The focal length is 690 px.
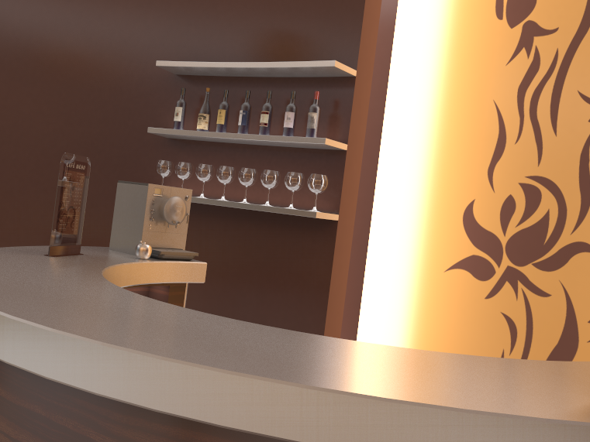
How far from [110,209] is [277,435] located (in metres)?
3.91

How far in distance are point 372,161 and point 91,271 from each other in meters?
3.57

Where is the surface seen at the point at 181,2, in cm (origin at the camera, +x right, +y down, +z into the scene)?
(-79, -152, 472)

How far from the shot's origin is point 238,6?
4545 mm

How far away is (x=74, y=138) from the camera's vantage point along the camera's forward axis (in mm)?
4934

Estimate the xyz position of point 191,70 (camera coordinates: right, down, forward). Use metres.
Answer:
(-0.68, -1.00, 4.49)

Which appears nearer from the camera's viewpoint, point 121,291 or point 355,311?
point 121,291

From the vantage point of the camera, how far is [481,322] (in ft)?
14.0

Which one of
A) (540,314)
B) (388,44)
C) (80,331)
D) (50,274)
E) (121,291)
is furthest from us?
(388,44)

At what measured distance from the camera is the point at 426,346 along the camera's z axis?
4.53m

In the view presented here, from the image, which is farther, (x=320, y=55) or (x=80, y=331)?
(x=320, y=55)

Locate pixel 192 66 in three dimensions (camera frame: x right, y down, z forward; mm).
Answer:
(-659, -999, 4378)

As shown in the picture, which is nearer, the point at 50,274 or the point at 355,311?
the point at 50,274

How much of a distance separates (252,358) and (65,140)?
405cm

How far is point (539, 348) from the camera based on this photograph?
13.2 feet

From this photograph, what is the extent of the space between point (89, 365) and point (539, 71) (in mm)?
3579

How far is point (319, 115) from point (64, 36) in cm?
217

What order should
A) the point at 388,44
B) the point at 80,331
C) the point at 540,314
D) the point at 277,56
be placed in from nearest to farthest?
the point at 80,331, the point at 540,314, the point at 277,56, the point at 388,44

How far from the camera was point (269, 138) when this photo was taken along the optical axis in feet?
13.4

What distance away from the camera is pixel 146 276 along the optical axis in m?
2.96

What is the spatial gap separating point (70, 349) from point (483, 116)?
3.57 meters

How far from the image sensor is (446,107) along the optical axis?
4.56 meters

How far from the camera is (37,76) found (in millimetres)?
5001
